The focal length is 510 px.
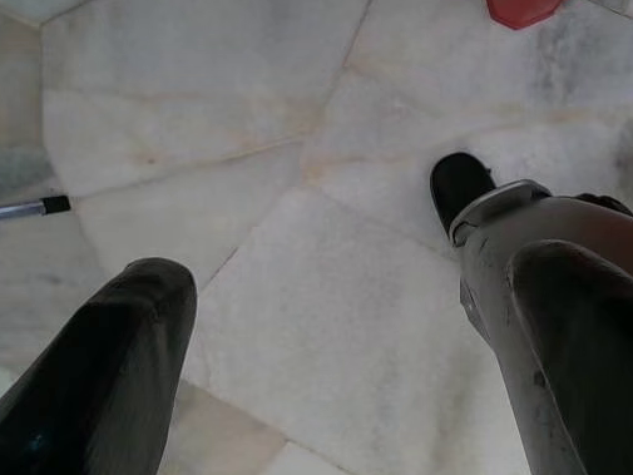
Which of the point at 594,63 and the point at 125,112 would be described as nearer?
the point at 594,63

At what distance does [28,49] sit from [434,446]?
739mm

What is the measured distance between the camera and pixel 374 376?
0.638 metres

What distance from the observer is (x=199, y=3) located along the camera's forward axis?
2.020 feet

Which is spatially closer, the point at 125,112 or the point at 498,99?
the point at 498,99

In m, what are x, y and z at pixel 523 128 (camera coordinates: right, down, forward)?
(0.238, -0.125, 0.578)

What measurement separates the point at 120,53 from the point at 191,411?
0.484 metres

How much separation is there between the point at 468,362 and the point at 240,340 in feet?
0.961

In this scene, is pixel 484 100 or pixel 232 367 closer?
pixel 484 100

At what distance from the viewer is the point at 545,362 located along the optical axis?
3.49 inches

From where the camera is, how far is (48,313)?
0.721m

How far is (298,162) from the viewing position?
0.621 m

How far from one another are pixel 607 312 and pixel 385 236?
544mm

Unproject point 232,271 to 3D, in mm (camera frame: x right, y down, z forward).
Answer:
(-109, 45, 655)

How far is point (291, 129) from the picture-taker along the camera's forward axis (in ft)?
2.025

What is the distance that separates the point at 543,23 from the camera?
0.562 meters

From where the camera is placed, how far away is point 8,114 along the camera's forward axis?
0.689 meters

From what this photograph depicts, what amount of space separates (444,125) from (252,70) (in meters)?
0.239

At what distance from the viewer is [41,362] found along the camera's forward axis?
0.064 metres

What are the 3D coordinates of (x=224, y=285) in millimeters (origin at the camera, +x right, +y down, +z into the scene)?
(-120, 63, 660)

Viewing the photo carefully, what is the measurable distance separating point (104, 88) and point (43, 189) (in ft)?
0.549
